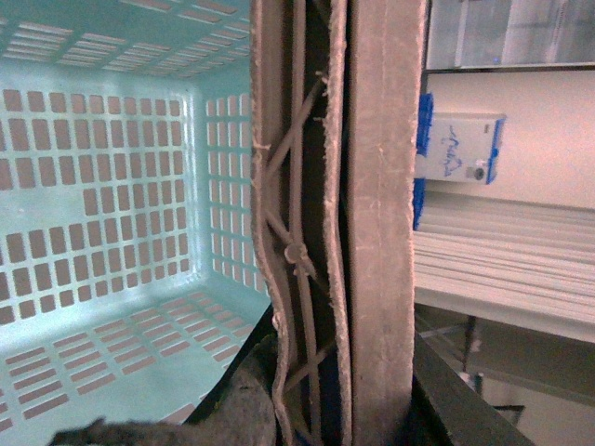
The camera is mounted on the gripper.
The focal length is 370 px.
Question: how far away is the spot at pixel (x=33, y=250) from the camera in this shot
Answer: The spot at pixel (x=33, y=250) sits about 28.2 cm away.

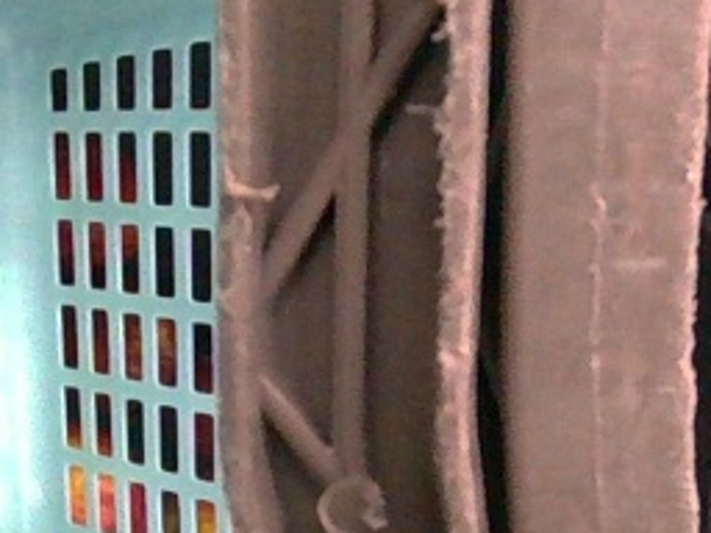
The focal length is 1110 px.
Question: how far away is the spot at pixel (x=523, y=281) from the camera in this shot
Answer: The spot at pixel (x=523, y=281) sits about 7.2 cm away.

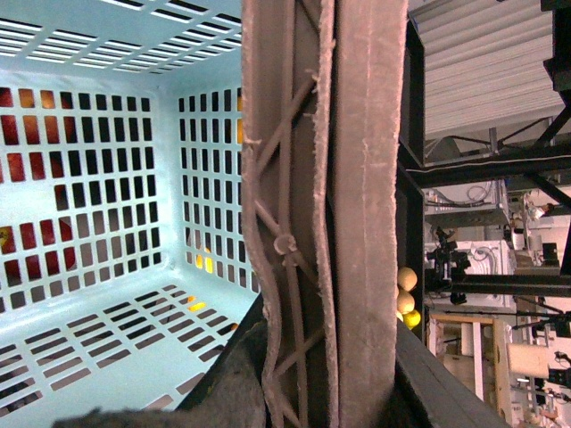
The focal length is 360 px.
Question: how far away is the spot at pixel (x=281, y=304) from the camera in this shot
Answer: The spot at pixel (x=281, y=304) sits about 7.7 cm away.

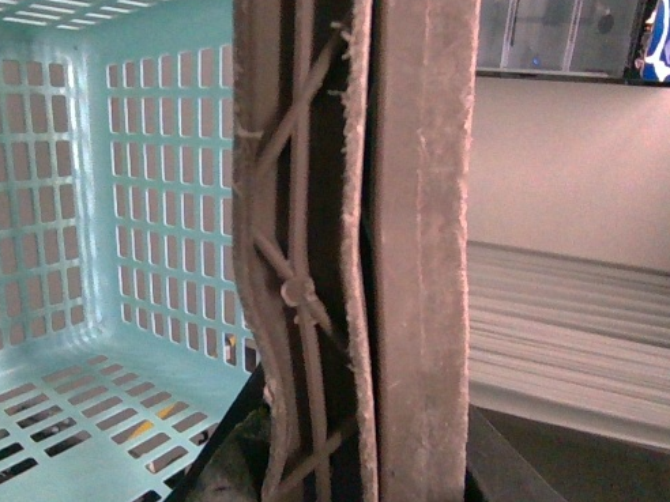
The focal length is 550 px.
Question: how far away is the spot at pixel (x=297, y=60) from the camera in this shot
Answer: The spot at pixel (x=297, y=60) sits about 7.5 cm away.

